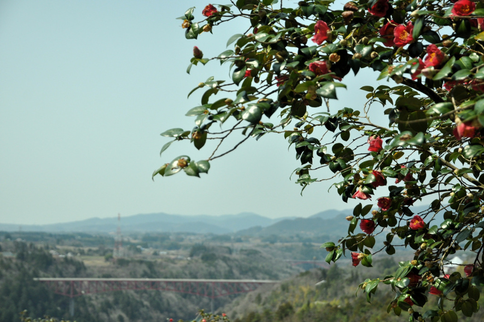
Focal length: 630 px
Q: What length does the pink camellia flower @ (321, 68) have? Reply in plain English.
A: About 7cm, I think.
Q: To grasp the green leaf @ (329, 89), what opening width is needed? Reply in plain English.
A: My estimate is 4cm.
Q: how far is the green leaf @ (329, 89) from the pink camellia flower @ (321, 68) in real life
Reply in plain English.
A: The distance is about 5cm.
